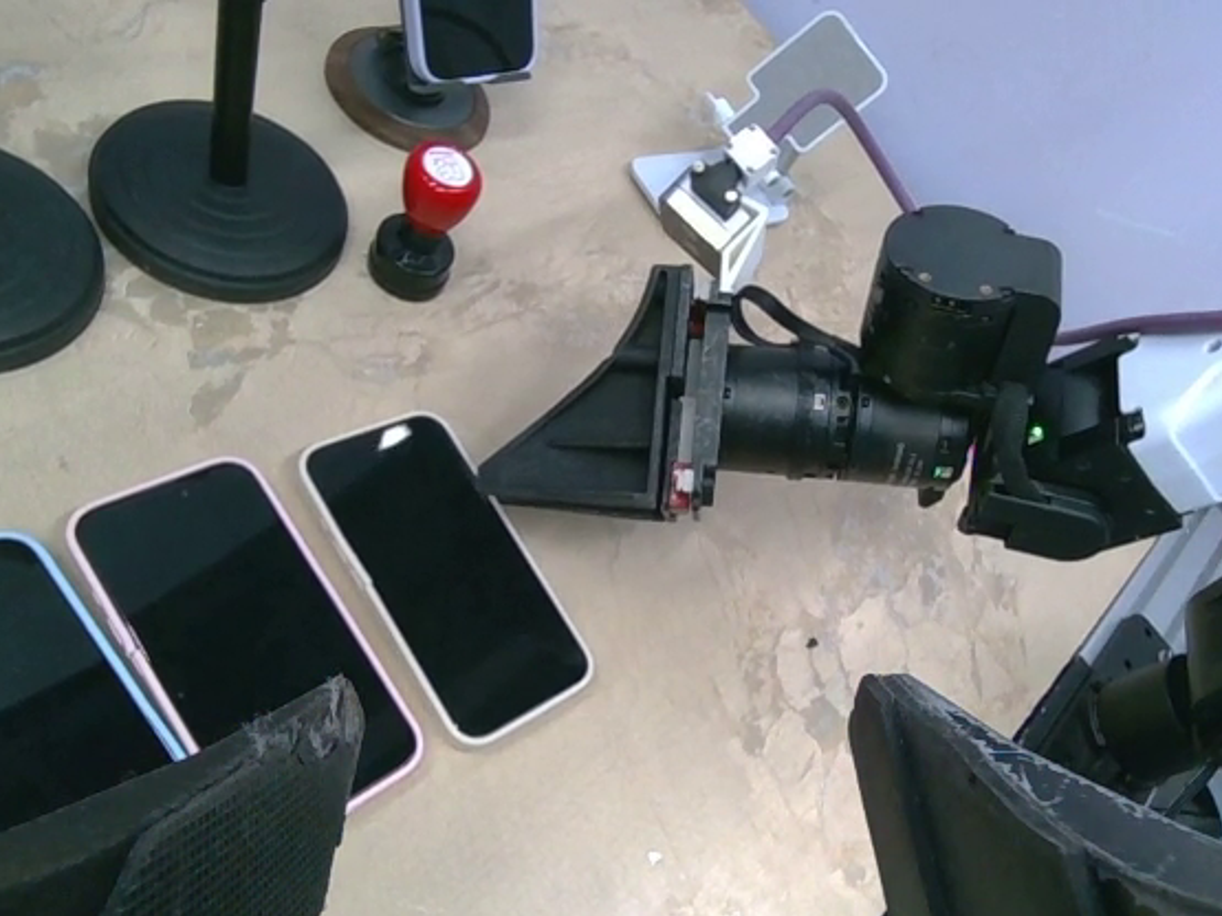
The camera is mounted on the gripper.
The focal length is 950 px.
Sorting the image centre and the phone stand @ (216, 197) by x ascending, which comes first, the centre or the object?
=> The object.
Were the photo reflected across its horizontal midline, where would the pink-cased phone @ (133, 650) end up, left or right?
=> Left.
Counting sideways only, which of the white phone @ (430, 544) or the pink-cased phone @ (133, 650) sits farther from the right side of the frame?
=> The pink-cased phone.
